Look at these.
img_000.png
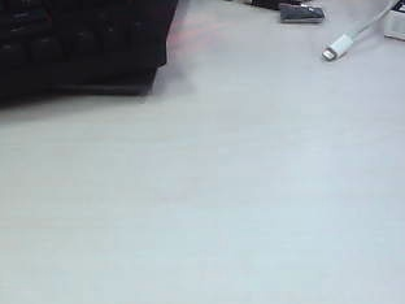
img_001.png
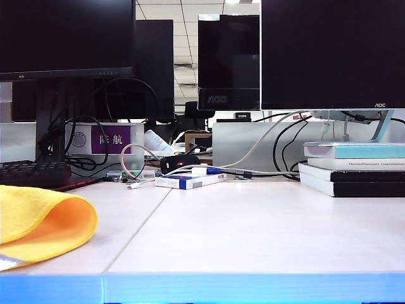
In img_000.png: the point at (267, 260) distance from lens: 291 millimeters.
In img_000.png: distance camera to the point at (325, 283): 281 millimeters.
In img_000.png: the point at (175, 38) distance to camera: 498 millimeters.
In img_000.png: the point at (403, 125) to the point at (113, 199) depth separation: 73 millimeters.
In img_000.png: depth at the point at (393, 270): 290 millimeters.
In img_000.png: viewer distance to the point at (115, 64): 400 millimeters.
